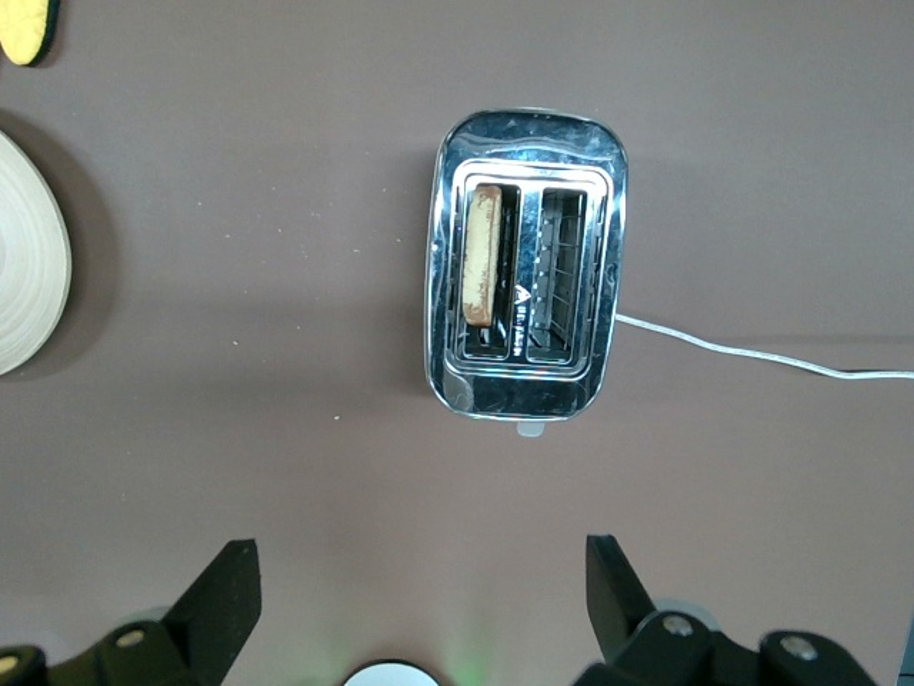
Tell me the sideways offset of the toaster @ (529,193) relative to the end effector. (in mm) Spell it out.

right sixty-five millimetres

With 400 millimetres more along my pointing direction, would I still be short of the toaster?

no

